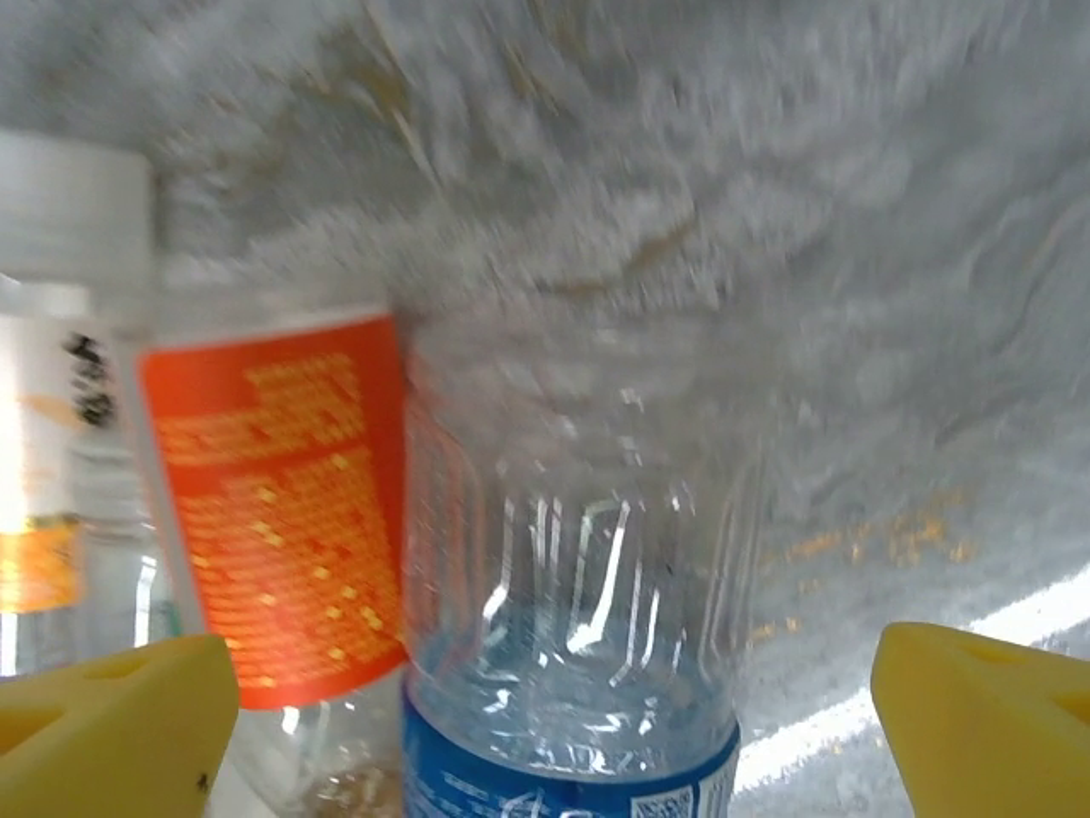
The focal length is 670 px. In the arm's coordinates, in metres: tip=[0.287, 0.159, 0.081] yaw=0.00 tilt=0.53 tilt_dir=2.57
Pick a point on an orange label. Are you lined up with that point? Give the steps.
Orange label: pixel (281, 430)
Going straight down, the gripper lands at: (679, 519)
Gap right in the picture ≈ -0.060 m
Gap up in the picture ≈ 0.028 m
Picture right, in the arm's axes = (cos(yaw), sin(yaw)) = (cos(0.00), sin(0.00)) = (1.000, 0.000)
Picture up, in the arm's axes = (-sin(yaw), cos(yaw)) = (0.000, 1.000)
Move = gap right * picture right + gap up * picture up = -0.060 * (1.000, 0.000) + 0.028 * (0.000, 1.000) = (-0.060, 0.028) m
Target = tip + move = (0.287, 0.159) + (-0.060, 0.028) = (0.227, 0.187) m
Length of the move = sqrt((-0.060)^2 + 0.028^2) = 0.066 m
Lined up (within 0.02 m)? 0.066 >= 0.02, so no
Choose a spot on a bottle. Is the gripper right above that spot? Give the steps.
Bottle: pixel (585, 498)
Going straight down, the gripper lands at: (679, 519)
Gap right in the picture ≈ -0.023 m
Gap up in the picture ≈ 0.003 m
Picture right, in the arm's axes = (cos(yaw), sin(yaw)) = (cos(0.00), sin(0.00)) = (1.000, 0.000)
Picture up, in the arm's axes = (-sin(yaw), cos(yaw)) = (0.000, 1.000)
Move = gap right * picture right + gap up * picture up = -0.023 * (1.000, 0.000) + 0.003 * (0.000, 1.000) = (-0.023, 0.003) m
Target = tip + move = (0.287, 0.159) + (-0.023, 0.003) = (0.264, 0.162) m
Length of the move = sqrt((-0.023)^2 + 0.003^2) = 0.023 m
Lined up (within 0.02 m)? 0.023 >= 0.02, so no
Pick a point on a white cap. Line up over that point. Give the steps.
White cap: pixel (74, 196)
Going straight down, the gripper lands at: (679, 519)
Gap right in the picture ≈ -0.150 m
Gap up in the picture ≈ 0.080 m
Picture right, in the arm's axes = (cos(yaw), sin(yaw)) = (cos(0.00), sin(0.00)) = (1.000, 0.000)
Picture up, in the arm's axes = (-sin(yaw), cos(yaw)) = (0.000, 1.000)
Move = gap right * picture right + gap up * picture up = -0.150 * (1.000, 0.000) + 0.080 * (0.000, 1.000) = (-0.150, 0.080) m
Target = tip + move = (0.287, 0.159) + (-0.150, 0.080) = (0.137, 0.239) m
Length of the move = sqrt((-0.150)^2 + 0.080^2) = 0.170 m
Already lined up (within 0.02 m)? 0.170 >= 0.02, so no
